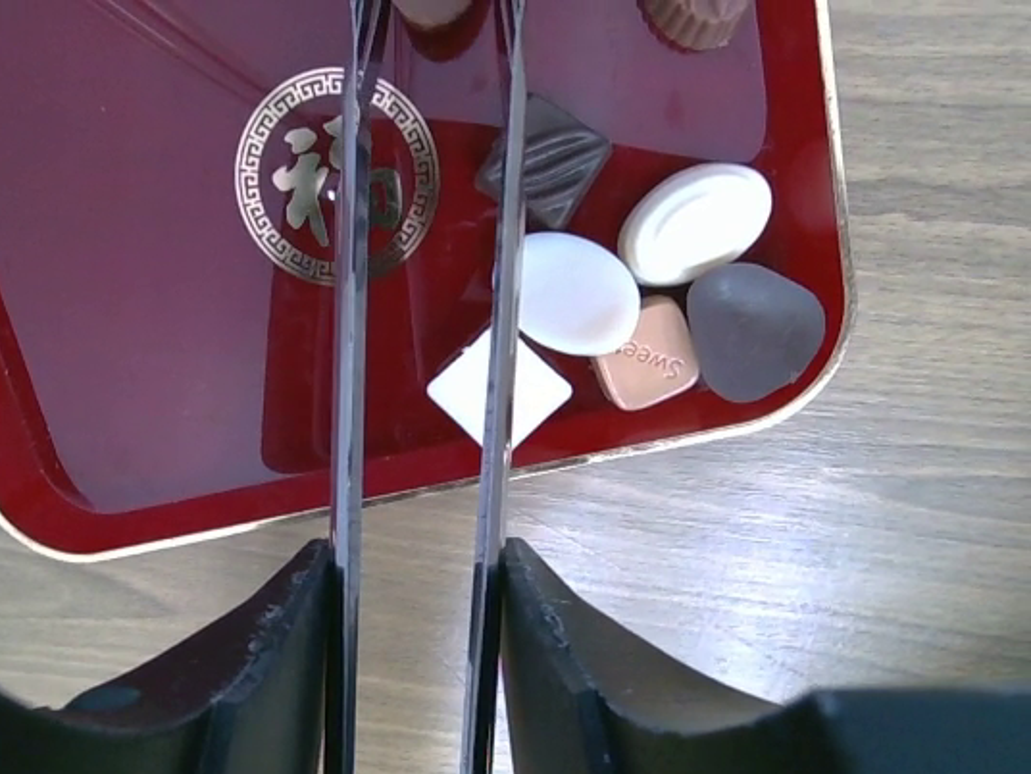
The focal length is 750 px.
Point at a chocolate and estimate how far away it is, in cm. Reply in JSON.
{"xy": [756, 322], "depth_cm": 18.2}
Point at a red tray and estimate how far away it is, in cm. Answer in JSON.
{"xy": [64, 162], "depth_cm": 20.8}
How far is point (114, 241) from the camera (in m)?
0.213
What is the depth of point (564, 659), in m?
0.089
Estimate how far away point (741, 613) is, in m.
0.225
